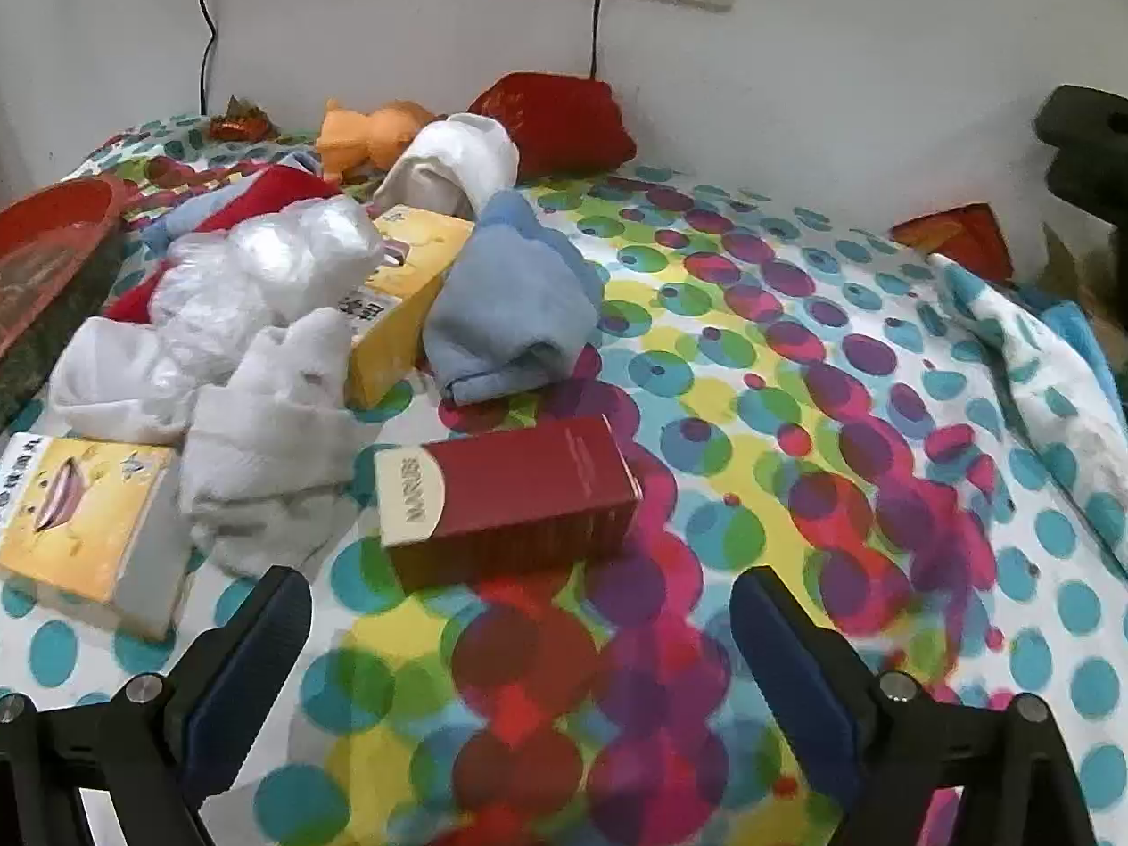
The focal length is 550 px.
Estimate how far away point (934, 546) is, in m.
0.136
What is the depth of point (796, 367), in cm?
19.9
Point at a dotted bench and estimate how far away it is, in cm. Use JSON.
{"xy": [837, 314], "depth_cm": 22.4}
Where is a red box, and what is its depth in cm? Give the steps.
Pixel: (514, 503)
Opposite edges: (379, 527), (634, 480)
Apparent span = √((634 - 379)² + (527 - 480)²) = 259 px
Real span ≈ 6.2 cm
Distance from the camera = focal length · real span / apparent span = 550 · 6.2 / 259 = 13.2 cm
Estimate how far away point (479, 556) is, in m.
0.132
